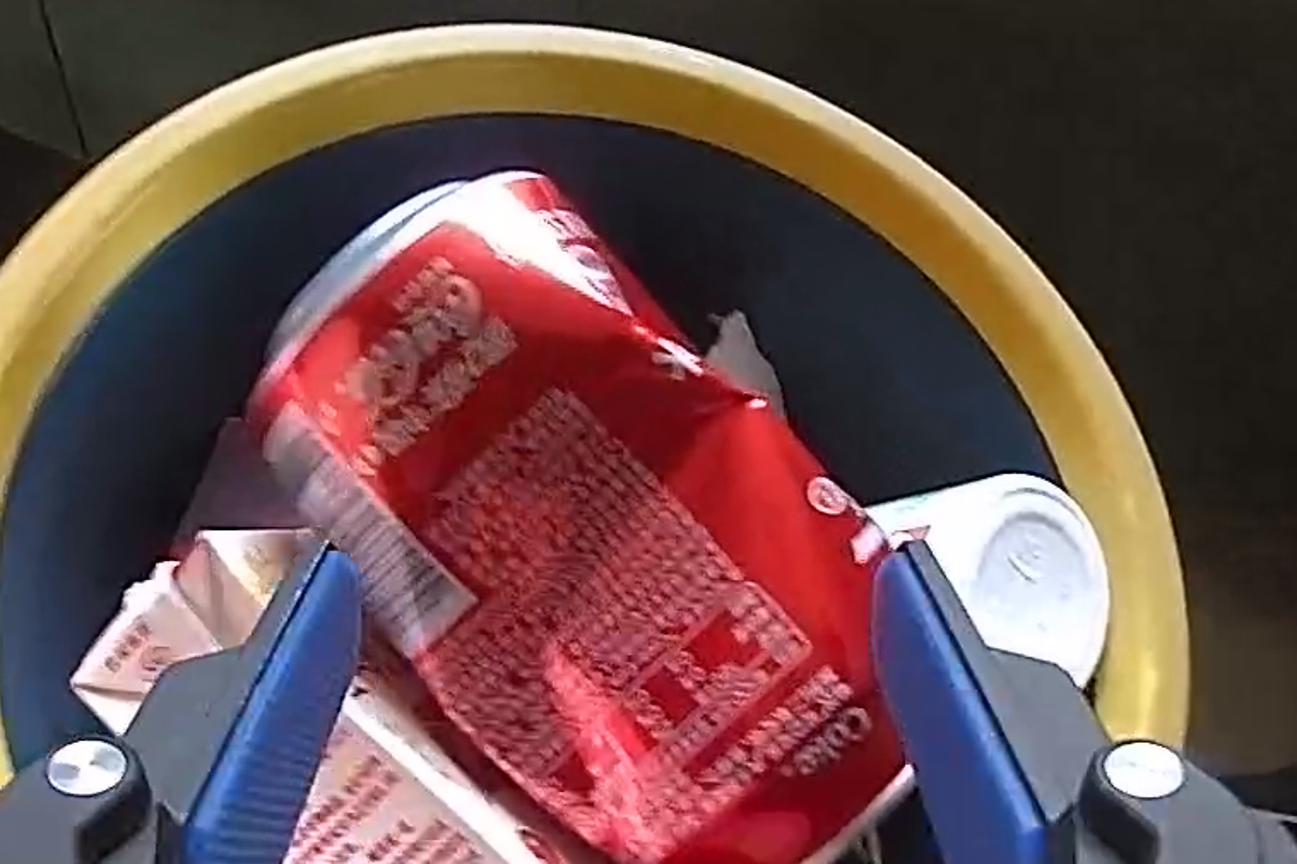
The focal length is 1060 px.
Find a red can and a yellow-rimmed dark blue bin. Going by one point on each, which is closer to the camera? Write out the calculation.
Red can: at (606, 555), depth ≈ 14.3 cm
Yellow-rimmed dark blue bin: at (93, 377), depth ≈ 18.5 cm
Comparison: 14.3 < 18.5
Closer to the camera: red can
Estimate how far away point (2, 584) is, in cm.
15.5
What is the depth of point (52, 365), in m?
0.17
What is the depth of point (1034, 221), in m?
0.59
